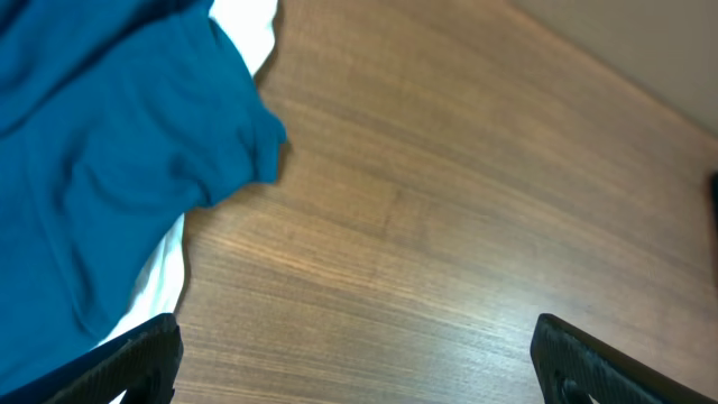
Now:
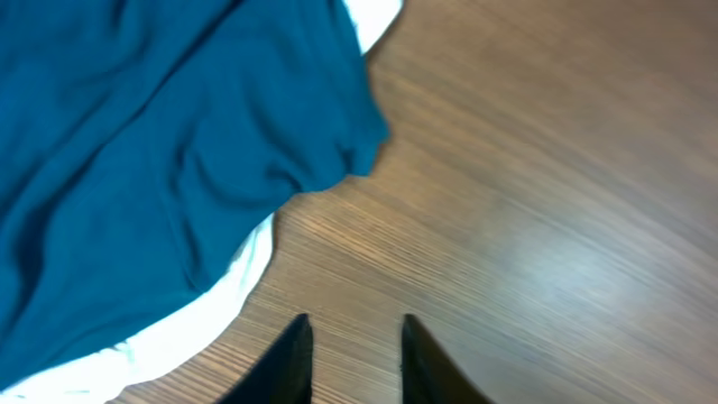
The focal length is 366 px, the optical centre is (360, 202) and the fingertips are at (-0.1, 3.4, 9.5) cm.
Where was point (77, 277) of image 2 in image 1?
out of view
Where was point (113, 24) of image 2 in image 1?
out of view
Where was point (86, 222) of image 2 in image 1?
out of view
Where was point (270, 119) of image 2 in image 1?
[169, 121]
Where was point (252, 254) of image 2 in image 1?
[161, 283]
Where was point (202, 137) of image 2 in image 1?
[94, 146]
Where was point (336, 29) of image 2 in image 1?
[222, 52]
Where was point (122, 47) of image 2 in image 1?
out of view
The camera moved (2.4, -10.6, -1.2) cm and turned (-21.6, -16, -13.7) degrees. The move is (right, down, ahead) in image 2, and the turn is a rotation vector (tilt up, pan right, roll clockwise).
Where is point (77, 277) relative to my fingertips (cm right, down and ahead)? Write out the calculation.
Same point in image 1: out of view, so can't triangulate
Estimated depth ≈ 25.1 cm
Right of the camera ≈ -19.7 cm
Down from the camera ≈ 5.2 cm
From the fingertips = (right, down, depth) − fingertips = (-19.7, 5.2, 25.1) − (-0.1, 3.4, 9.5) = (-19.6, 1.8, 15.6) cm
Would closing now pinch that exact spot? no
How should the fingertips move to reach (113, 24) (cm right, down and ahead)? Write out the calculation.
Same point in image 1: out of view, so can't triangulate
Estimated depth ≈ 22.1 cm
Right of the camera ≈ -15.1 cm
Down from the camera ≈ -11.0 cm
From the fingertips = (right, down, depth) − fingertips = (-15.1, -11.0, 22.1) − (-0.1, 3.4, 9.5) = (-15.0, -14.4, 12.6) cm
Would closing now pinch that exact spot? no
